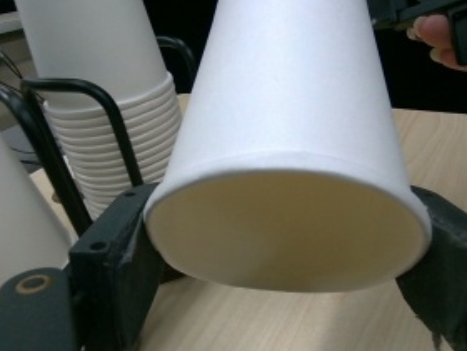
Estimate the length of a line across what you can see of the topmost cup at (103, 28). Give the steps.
Real size ≈ 5.9 cm
Opposite edges: (32, 51), (145, 15)
Size in the image = sqrt((145 - 32)^2 + (51 - 15)^2) = 119 px
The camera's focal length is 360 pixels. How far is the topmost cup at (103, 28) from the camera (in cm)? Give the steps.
Distance from the camera = focal length * real size / size in the image = 360 * 5.9 / 119 = 17.8 cm
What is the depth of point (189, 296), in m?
0.214
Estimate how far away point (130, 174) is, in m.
0.189
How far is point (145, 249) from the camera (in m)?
0.079
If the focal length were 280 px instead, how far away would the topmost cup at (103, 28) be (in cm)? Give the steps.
Distance from the camera = focal length * real size / size in the image = 280 * 5.9 / 119 = 13.9 cm
